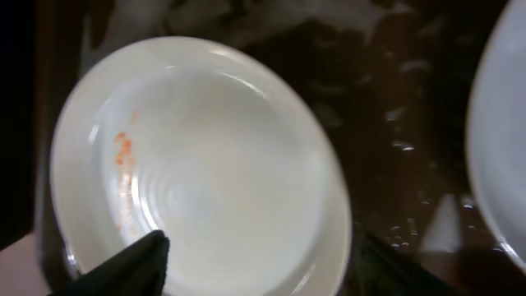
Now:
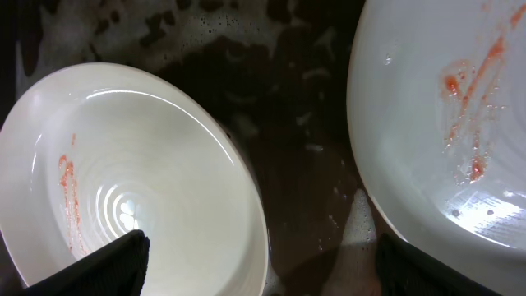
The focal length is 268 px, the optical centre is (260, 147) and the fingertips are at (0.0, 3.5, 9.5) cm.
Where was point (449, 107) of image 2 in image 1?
out of view
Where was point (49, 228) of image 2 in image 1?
[99, 205]
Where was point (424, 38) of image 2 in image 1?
out of view
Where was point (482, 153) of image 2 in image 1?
out of view
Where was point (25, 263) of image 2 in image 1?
[75, 237]
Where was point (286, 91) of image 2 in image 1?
[379, 83]
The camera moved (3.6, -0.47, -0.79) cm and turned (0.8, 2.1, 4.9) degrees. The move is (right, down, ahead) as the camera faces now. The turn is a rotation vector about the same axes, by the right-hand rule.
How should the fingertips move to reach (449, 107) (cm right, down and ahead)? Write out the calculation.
In image 1: out of view, so can't triangulate
Estimated depth ≈ 11.2 cm
Right of the camera = (x - centre x) × depth / focal length = (449 - 260) × 11.2 / 268 = 7.9 cm
Down from the camera = (y - centre y) × depth / focal length = (107 - 147) × 11.2 / 268 = -1.7 cm
Offset = (right, down, depth) - fingertips = (7.9, -1.7, 11.2) - (0.0, 3.5, 9.5) = (7.9, -5.2, 1.7) cm
Is that point where the fingertips would close? no
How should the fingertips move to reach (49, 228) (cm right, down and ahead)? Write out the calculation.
In image 1: (99, 205)
Lens distortion: small
Without the rotation = (99, 205) rotated by (-0.8, -2.1, -4.9) degrees = (91, 225)
Shift in x = 91 - 49 = 42 px
Pixels from centre = 91 - 260 = -169 px
Depth = (focal length × move right - pixels from centre × move ahead) / shift = (268 × 3.6 - (-169) × (-0.79)) / 42 = (964.8 - 133.51) / 42 = 831.29 / 42 = 19.8 cm
Right of the camera ≈ -15.8 cm
Down from the camera ≈ 6.1 cm
Offset = (right, down, depth) - fingertips = (-15.8, 6.1, 19.8) - (0.0, 3.5, 9.5) = (-15.8, 2.6, 10.3) cm
Is that point where the fingertips would close? no
